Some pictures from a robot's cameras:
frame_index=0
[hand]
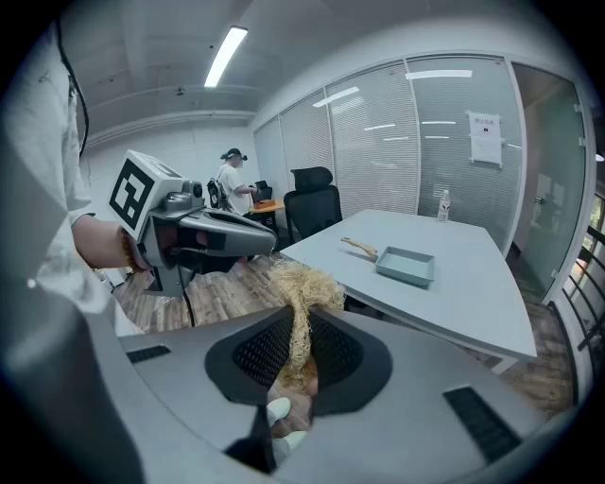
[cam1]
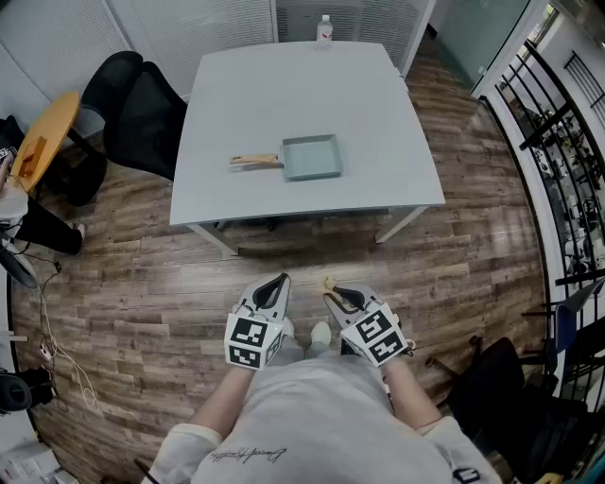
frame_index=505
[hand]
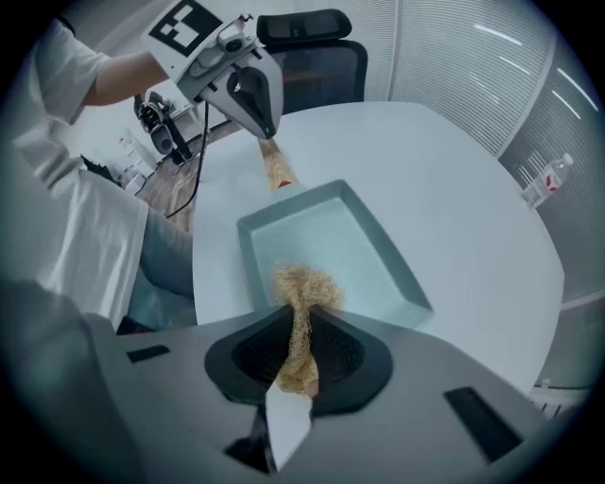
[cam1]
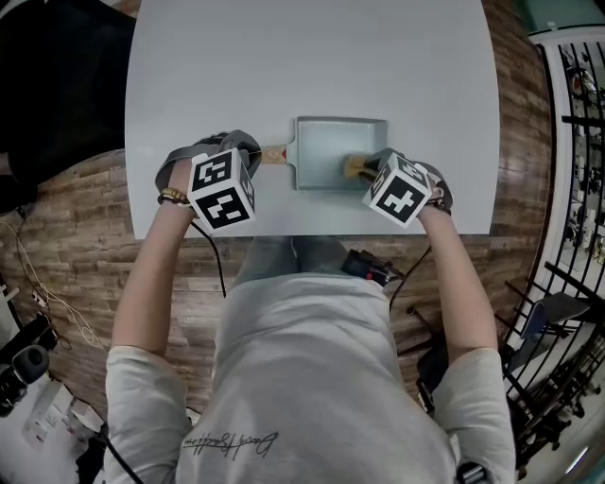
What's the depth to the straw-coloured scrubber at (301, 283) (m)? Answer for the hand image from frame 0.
0.12
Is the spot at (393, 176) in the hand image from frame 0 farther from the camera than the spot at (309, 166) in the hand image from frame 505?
Yep
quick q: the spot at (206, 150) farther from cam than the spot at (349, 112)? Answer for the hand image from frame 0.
Yep
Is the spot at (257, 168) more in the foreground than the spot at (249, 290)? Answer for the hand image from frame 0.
Nope
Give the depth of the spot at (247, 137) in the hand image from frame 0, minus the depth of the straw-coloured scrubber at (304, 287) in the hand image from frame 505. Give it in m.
2.56
